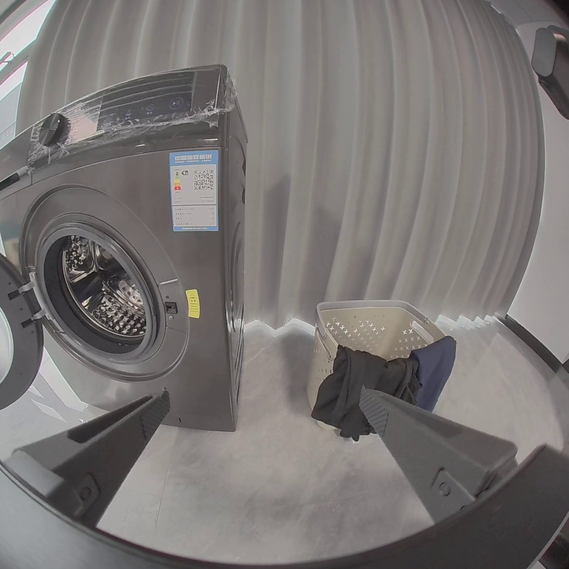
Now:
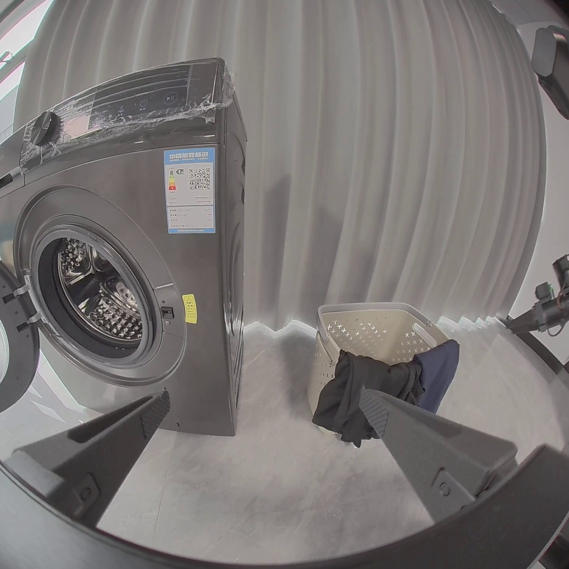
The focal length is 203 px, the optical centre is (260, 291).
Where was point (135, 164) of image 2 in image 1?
[141, 165]
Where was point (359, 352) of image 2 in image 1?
[357, 348]
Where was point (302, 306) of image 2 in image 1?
[302, 304]
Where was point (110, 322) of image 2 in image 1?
[112, 320]
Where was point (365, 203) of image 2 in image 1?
[364, 203]
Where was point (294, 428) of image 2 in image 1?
[294, 423]
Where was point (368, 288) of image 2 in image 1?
[366, 286]
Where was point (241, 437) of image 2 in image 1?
[241, 432]
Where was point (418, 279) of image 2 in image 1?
[416, 278]
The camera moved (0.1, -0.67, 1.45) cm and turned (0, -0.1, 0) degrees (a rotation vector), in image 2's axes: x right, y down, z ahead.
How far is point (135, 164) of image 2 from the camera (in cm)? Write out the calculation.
Same point in image 1: (141, 165)
Lens distortion: too large to triangulate
Estimated depth ~ 21.6 cm
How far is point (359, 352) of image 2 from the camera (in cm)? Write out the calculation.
Same point in image 1: (357, 348)
Lens distortion: too large to triangulate
Estimated depth ~ 70.4 cm
